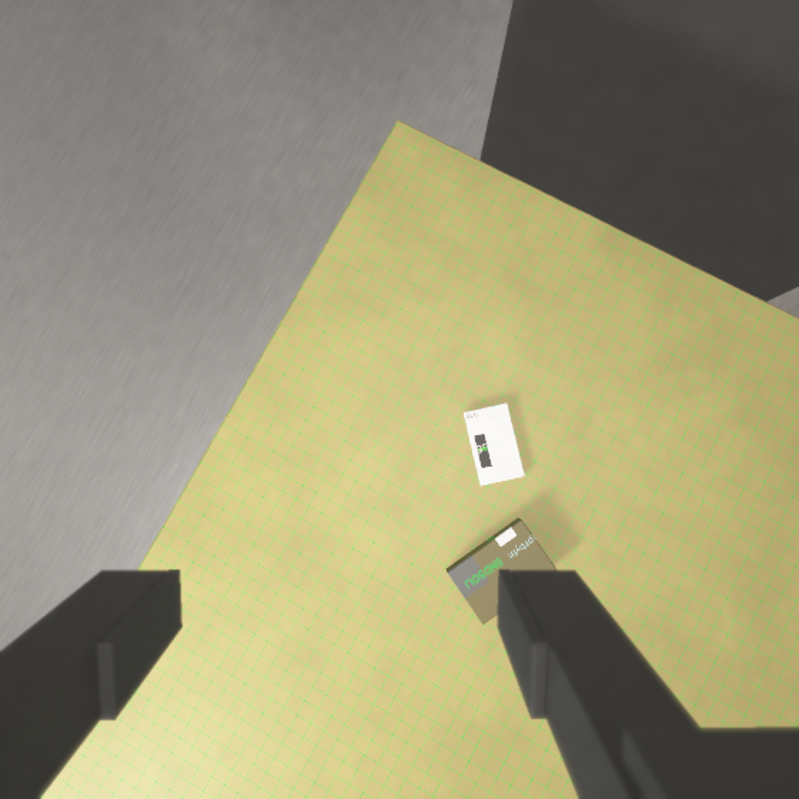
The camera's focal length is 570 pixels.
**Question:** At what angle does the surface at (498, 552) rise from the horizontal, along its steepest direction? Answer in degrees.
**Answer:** 0

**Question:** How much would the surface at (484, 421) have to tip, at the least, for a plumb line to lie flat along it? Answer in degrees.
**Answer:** 90

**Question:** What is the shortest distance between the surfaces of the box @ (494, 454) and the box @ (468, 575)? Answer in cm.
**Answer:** 3.0

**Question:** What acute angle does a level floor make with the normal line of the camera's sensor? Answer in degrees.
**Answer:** 83

